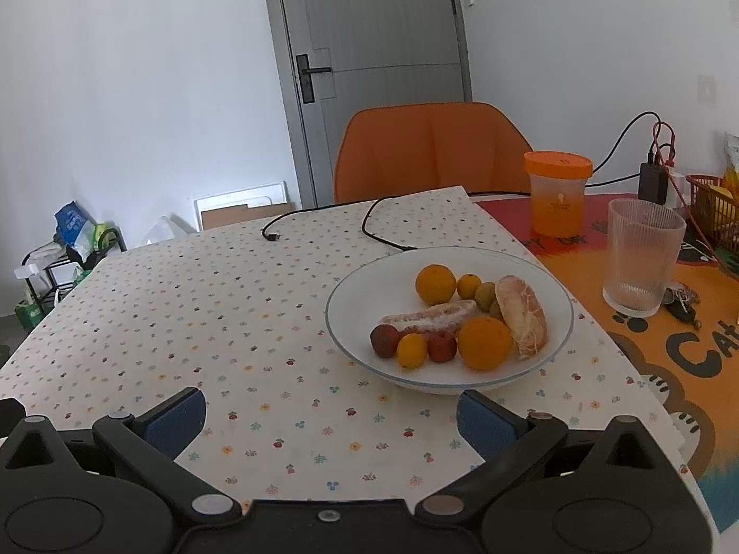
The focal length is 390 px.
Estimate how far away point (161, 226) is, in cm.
175.7
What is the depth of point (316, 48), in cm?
155.5
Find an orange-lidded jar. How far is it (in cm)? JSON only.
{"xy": [559, 176], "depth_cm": 43.9}
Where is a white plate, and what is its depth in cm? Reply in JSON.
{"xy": [377, 290], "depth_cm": 38.4}
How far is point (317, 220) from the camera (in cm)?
65.3
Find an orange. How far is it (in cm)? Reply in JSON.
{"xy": [436, 280], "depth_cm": 36.1}
